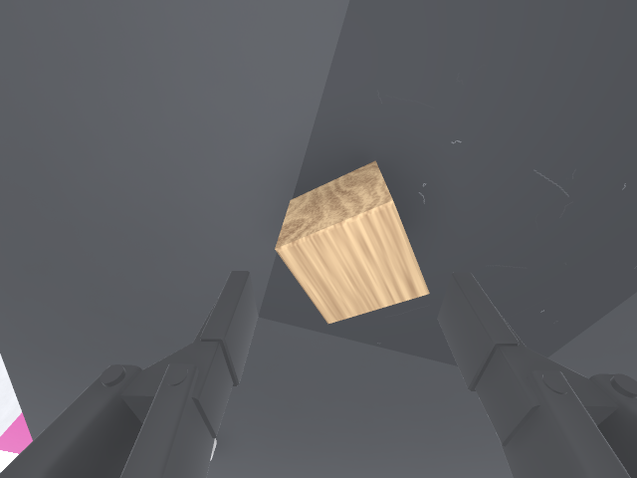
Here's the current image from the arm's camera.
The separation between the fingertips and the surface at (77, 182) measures 19 cm.
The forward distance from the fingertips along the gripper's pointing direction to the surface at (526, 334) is 8 cm.
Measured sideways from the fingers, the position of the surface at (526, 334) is 16 cm to the right.
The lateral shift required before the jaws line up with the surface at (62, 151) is 16 cm to the left.
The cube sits 12 cm from the camera.
